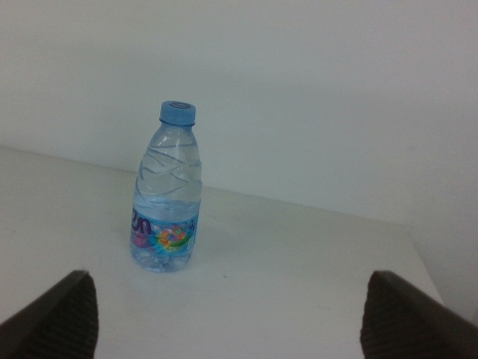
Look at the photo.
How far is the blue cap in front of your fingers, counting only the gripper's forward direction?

Approx. 11.9 inches.

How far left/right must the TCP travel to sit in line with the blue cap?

Left by 1.5 inches.

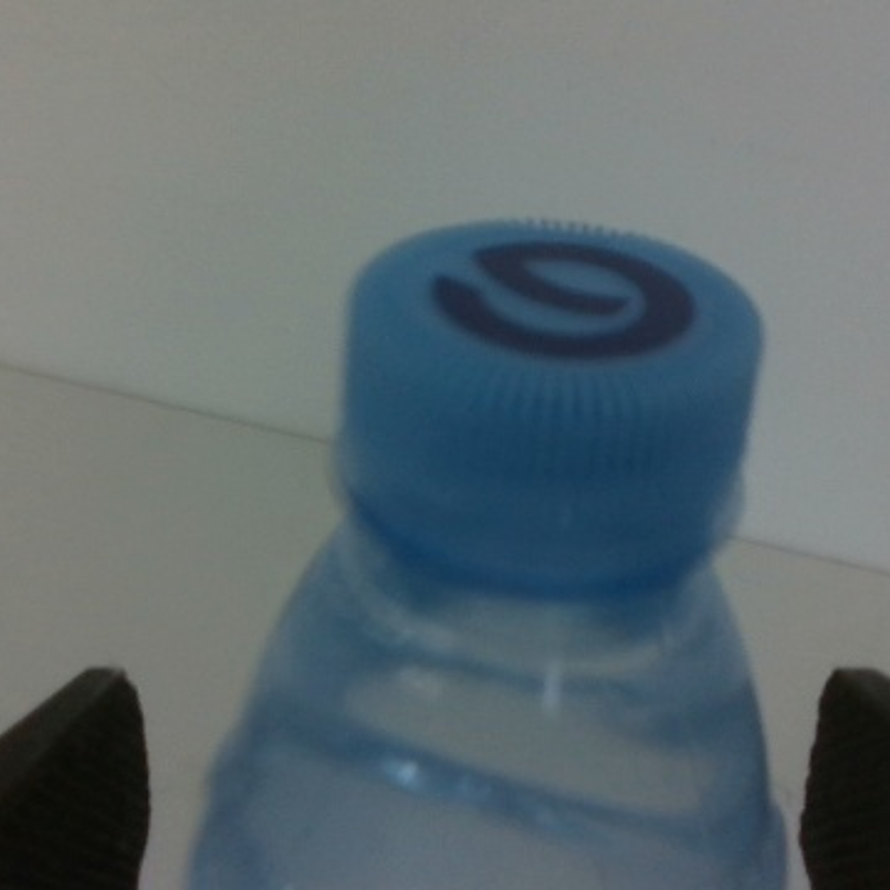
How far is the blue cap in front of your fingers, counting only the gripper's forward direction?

Approx. 8.9 inches.

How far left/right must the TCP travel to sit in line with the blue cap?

Right by 1.2 inches.

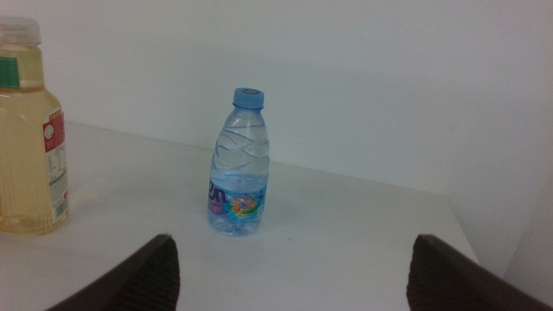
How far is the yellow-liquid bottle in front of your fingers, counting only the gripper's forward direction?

Approx. 9.7 inches.

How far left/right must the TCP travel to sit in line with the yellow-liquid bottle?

Left by 9.4 inches.

